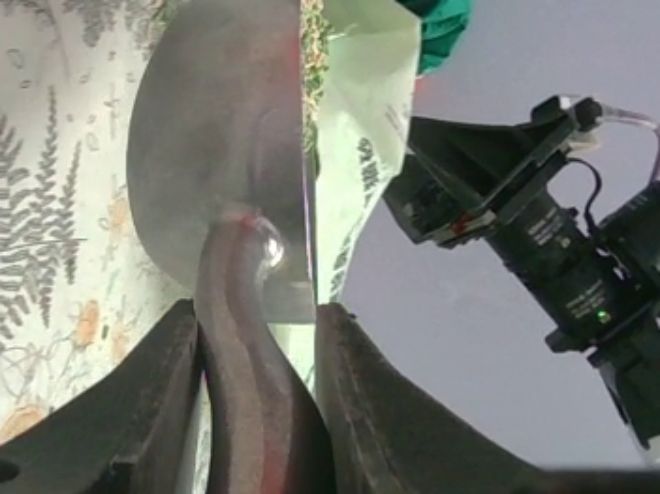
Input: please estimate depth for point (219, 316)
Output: Roughly 12.7 centimeters from the viewpoint.
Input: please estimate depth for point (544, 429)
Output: Roughly 92.8 centimeters from the viewpoint.
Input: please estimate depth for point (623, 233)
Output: Roughly 55.9 centimeters from the viewpoint.
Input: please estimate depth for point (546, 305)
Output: Roughly 59.0 centimeters from the viewpoint.
